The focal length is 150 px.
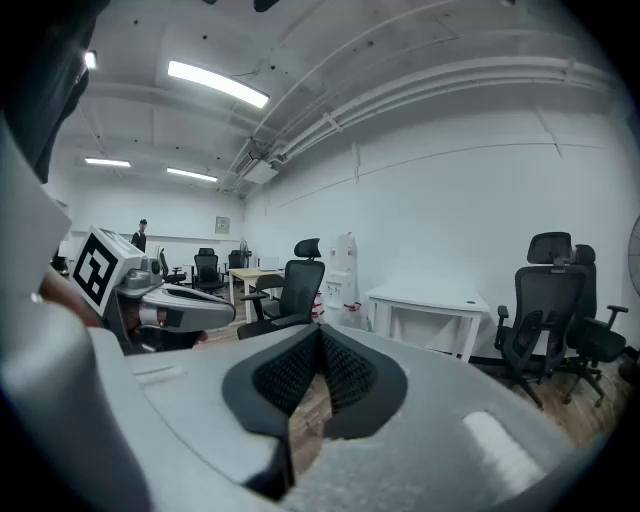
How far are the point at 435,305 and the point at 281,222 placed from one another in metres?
2.89

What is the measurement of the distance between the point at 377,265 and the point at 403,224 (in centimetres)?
53.6

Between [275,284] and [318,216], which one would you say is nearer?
[275,284]

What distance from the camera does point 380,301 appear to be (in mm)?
1071

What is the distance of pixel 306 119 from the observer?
1.90m

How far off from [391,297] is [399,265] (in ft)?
2.03

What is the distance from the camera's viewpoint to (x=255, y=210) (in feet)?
13.21

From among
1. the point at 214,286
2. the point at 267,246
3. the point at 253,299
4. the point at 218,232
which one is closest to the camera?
the point at 253,299

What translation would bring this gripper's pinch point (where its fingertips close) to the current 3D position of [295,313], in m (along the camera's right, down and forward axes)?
(-0.186, 0.445, 1.066)

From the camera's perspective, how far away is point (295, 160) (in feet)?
9.17

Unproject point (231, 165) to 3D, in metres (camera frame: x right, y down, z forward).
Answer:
(-1.830, -1.819, 2.641)

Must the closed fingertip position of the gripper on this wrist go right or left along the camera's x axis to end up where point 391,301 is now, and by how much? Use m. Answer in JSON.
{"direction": "right", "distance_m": 0.531}

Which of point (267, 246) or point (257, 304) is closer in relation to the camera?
point (257, 304)

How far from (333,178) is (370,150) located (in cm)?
65.9

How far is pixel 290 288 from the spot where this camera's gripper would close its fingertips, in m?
1.26

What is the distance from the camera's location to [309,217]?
2.46 meters

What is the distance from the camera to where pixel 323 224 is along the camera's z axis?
2241 millimetres

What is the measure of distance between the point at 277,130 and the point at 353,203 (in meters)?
2.00

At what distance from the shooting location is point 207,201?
3.93 m

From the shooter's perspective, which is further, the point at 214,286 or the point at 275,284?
the point at 214,286

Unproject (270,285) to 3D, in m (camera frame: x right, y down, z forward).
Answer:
(-0.614, 0.418, 1.832)

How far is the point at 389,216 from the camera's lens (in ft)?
5.12

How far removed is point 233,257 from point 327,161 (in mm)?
3907

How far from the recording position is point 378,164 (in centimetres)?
162.7

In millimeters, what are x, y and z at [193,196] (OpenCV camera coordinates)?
(-3768, -1682, 3607)

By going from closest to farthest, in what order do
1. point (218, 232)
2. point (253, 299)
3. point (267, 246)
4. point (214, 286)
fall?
point (253, 299) → point (214, 286) → point (267, 246) → point (218, 232)

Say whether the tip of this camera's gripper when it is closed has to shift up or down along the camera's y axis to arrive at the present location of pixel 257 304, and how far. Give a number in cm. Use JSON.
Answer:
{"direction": "down", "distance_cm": 40.5}
